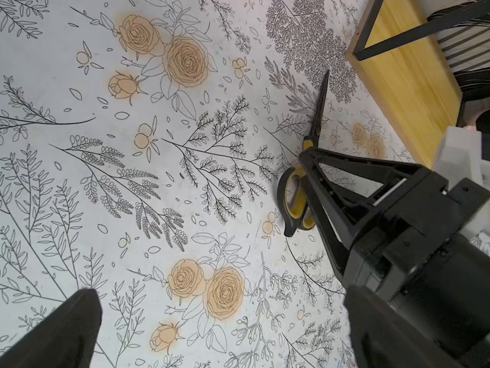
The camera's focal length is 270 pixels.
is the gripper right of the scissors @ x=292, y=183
No

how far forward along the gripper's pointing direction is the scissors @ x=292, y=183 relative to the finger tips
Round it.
0.16 meters

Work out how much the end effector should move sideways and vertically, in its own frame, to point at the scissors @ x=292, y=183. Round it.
0.08 meters to the right, then 0.06 meters down

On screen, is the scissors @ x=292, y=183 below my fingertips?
No

